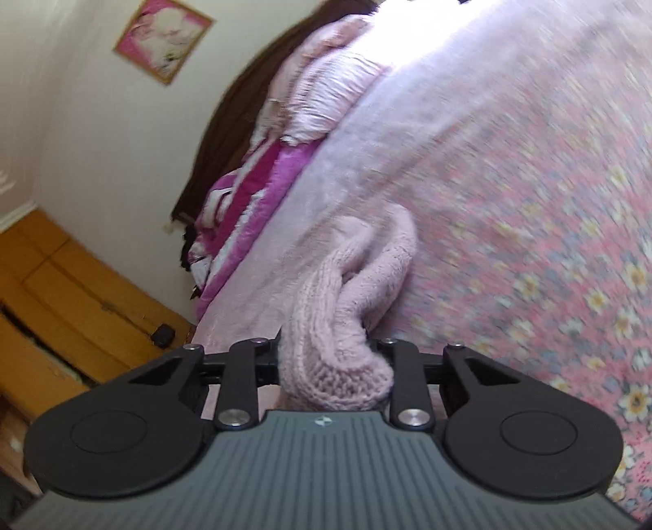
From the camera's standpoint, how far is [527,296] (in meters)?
0.096

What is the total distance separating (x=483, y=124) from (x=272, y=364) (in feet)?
0.711

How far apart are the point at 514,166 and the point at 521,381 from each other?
4.98 inches

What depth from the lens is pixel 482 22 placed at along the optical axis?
374mm

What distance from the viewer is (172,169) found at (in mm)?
2022

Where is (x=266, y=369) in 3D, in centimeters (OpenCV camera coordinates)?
(-1.9, 3.7, 9.3)

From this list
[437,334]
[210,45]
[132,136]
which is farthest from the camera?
[132,136]

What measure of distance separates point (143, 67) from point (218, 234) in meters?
1.447

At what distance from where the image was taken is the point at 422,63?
557 millimetres

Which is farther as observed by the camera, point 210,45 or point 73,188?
point 73,188

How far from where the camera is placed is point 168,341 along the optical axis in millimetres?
2292

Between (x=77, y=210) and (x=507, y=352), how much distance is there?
312.5 centimetres

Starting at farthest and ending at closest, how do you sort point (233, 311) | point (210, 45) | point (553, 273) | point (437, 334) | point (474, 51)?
1. point (210, 45)
2. point (233, 311)
3. point (474, 51)
4. point (437, 334)
5. point (553, 273)

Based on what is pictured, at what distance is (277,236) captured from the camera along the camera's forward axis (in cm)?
70.2

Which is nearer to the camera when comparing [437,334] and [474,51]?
[437,334]

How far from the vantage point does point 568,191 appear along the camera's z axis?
0.099 m

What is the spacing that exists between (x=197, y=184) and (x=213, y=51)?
0.980m

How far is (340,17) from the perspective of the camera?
1.524 m

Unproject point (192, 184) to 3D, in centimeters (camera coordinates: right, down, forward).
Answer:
(-97.7, -51.6, 204.0)

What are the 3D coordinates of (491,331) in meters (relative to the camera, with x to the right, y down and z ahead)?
(0.064, 0.029, 0.103)

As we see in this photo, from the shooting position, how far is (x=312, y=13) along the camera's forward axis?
1.529m

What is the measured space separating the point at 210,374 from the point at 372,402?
5.0 cm
